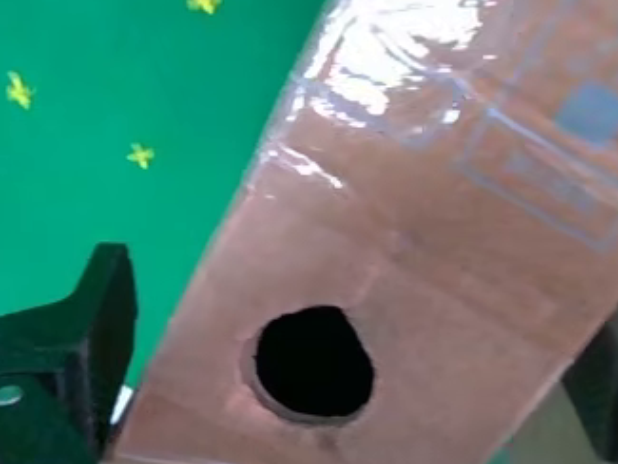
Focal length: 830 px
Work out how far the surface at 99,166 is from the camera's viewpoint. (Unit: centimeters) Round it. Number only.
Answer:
41
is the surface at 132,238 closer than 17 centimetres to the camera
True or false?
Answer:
false
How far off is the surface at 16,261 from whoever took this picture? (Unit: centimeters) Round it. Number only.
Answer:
44
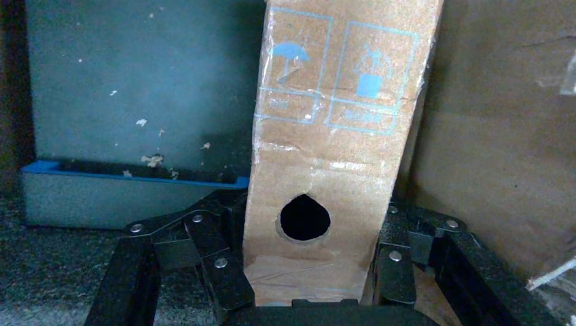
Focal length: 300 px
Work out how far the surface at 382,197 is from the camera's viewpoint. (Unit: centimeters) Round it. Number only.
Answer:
11
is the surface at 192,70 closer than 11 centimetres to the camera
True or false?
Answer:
false
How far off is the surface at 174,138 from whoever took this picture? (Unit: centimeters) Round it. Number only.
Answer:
21
